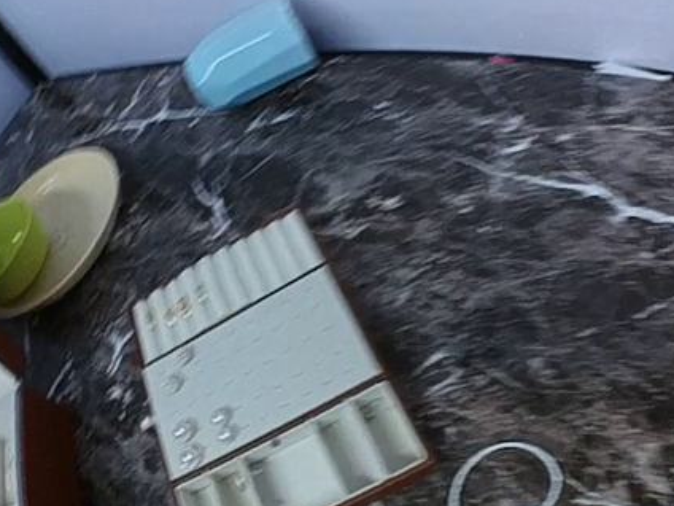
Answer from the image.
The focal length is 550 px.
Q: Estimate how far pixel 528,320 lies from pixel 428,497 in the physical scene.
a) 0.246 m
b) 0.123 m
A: b
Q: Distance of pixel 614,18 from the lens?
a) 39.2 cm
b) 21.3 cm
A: a
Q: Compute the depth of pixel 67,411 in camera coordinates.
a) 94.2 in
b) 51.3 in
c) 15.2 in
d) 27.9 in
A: c
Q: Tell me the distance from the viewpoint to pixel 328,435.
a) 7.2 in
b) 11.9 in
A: b
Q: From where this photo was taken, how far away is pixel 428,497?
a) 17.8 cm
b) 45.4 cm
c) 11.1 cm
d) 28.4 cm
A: d
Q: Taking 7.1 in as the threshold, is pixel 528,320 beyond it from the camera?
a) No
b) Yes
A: b
